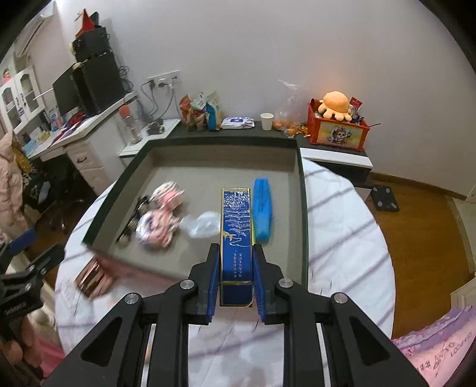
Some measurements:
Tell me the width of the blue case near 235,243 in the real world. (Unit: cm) 1.9 cm
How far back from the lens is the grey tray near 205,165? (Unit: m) 0.334 m
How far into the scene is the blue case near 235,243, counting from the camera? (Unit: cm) 11.0 cm
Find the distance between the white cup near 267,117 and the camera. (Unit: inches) 37.4 in
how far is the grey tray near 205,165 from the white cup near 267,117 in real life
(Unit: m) 0.782 m
